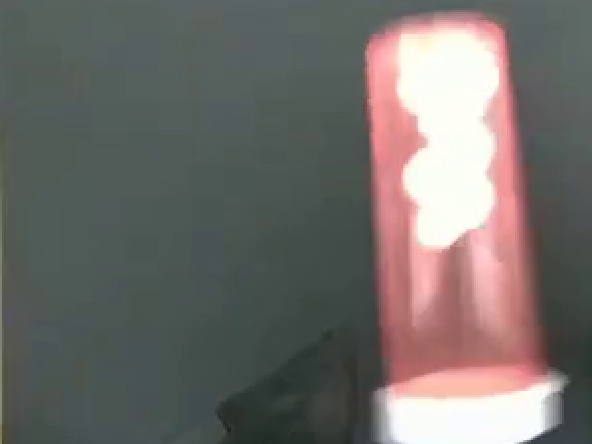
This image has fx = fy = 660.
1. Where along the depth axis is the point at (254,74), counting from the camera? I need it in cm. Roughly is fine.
Looks like 13 centimetres.
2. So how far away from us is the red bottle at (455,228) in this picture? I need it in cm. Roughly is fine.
It's 10 centimetres away.
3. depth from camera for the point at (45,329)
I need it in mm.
The camera is 141 millimetres from the point at (45,329).
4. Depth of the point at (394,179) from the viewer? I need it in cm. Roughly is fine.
Approximately 11 centimetres.
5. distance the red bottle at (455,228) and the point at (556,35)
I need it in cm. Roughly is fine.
That's roughly 4 centimetres.
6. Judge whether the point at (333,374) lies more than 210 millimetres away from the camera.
no
